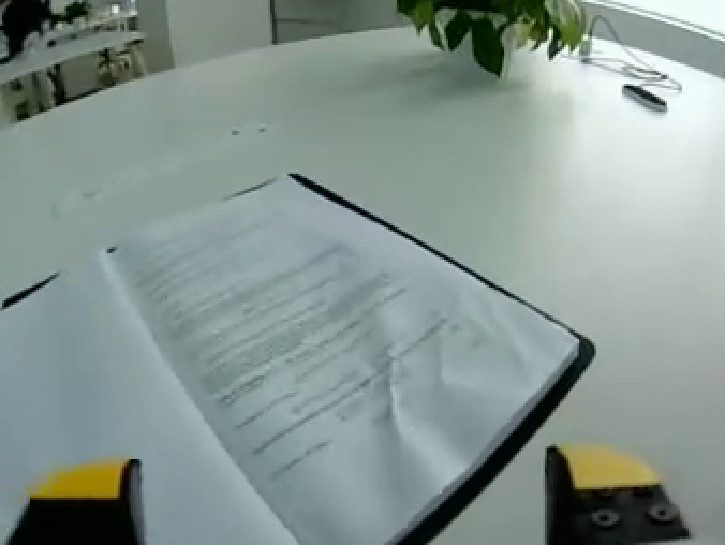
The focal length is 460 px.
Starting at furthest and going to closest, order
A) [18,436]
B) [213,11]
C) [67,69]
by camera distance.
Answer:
[67,69] → [213,11] → [18,436]

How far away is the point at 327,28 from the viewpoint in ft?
9.916

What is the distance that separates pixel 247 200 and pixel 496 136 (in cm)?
32.0

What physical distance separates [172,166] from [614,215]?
0.465 metres

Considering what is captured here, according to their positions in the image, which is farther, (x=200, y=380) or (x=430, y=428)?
(x=200, y=380)

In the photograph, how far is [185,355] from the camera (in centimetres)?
23.9

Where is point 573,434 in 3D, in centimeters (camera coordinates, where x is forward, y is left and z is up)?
(20.7, -11.1, -8.5)

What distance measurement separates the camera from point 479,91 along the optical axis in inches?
26.97

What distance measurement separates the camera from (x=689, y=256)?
1.069ft

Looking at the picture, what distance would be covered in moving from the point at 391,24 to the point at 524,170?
267.7 centimetres

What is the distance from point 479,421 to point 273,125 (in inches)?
18.60

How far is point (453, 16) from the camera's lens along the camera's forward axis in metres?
0.668

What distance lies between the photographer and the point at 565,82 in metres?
0.783

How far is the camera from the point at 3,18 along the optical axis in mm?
2600

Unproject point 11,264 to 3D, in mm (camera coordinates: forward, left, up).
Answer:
(324, 322, 3)

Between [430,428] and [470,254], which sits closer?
[430,428]

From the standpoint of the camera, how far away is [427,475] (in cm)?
18.3

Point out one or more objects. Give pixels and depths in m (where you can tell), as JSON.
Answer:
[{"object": "pages", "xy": [299, 361], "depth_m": 0.236}, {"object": "cable", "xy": [638, 67]}]
